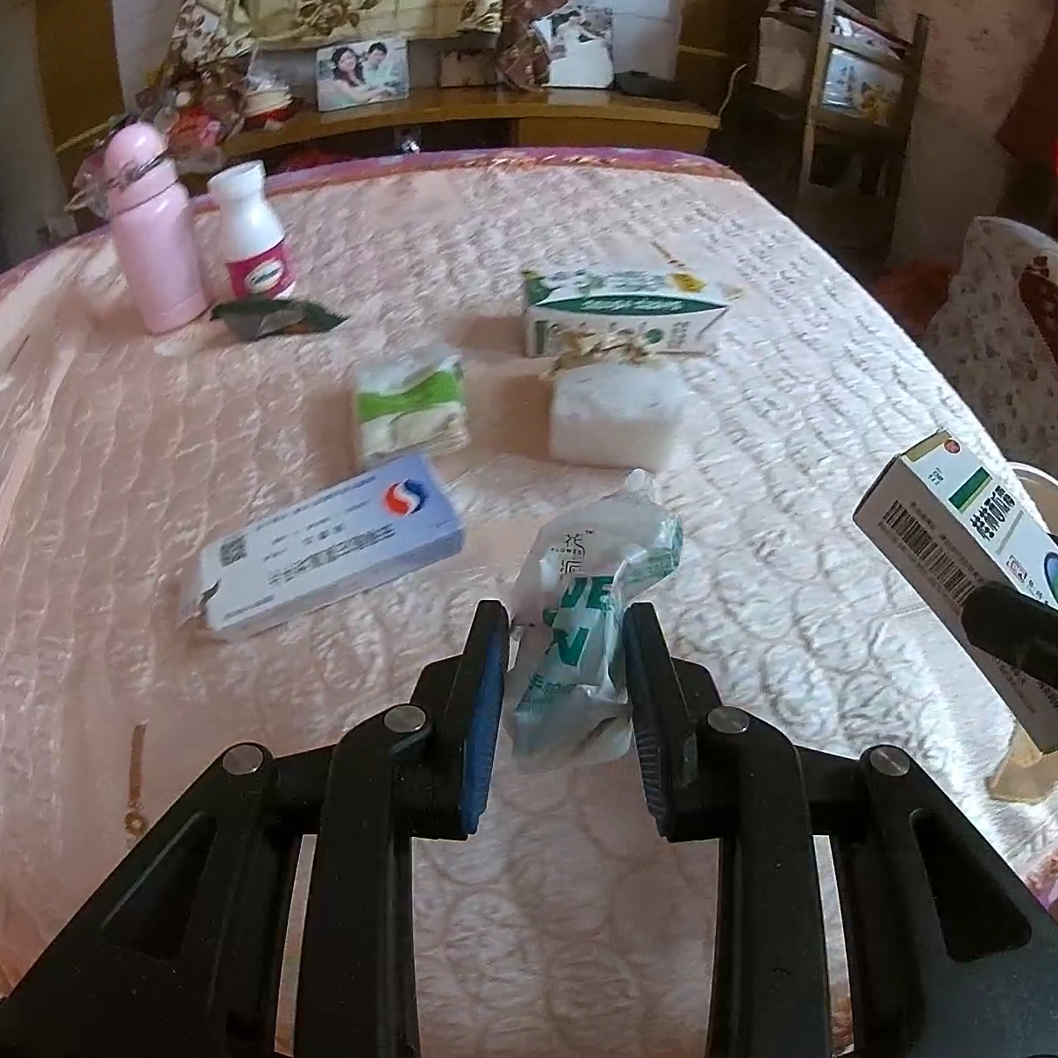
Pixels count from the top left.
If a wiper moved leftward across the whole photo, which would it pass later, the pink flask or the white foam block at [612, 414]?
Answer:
the pink flask
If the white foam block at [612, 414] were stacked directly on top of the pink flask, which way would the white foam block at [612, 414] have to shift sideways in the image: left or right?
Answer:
left
